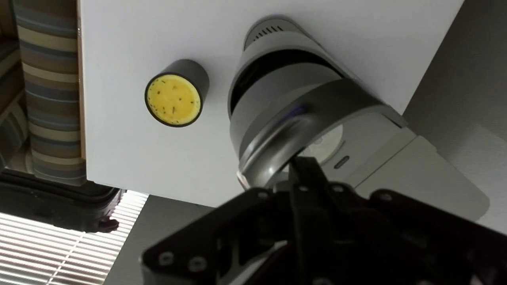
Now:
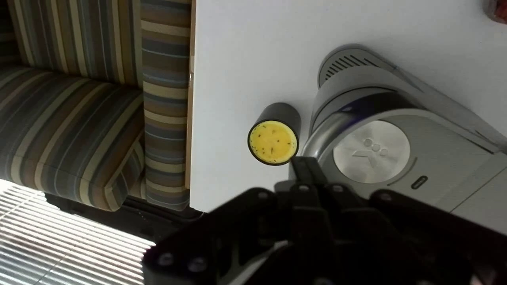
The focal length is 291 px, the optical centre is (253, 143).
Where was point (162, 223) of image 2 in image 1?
[63, 202]
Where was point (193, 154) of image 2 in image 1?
[86, 118]
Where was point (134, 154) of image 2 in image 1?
[11, 119]
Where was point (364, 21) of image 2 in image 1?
out of view
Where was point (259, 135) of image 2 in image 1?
[158, 92]
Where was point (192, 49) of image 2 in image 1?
out of view
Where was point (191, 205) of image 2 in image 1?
[88, 178]
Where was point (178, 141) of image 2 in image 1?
[70, 103]
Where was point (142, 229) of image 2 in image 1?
[36, 210]
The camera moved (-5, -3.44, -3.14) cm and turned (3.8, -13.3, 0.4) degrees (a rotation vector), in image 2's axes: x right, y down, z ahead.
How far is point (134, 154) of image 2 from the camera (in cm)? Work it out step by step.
Same point in image 1: (11, 119)
Lens distortion: small
Without the rotation = (11, 119) rotated by (-3.8, 13.3, -0.4) degrees = (109, 142)
Disparity in x = 109 − 134 = -25 px
Pixels from centre = 109 − 253 = -144 px
Depth = (focal length × move right − pixels from centre × move ahead) ÷ disparity = (291 × (-5) − (-144) × (-3.14)) ÷ (-25) = (-1455 − 452.16) ÷ (-25) = -1907.16 ÷ (-25) = 76.3 cm
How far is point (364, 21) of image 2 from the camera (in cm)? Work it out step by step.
Same point in image 1: out of view, so can't triangulate
Estimated depth ≈ 48.4 cm
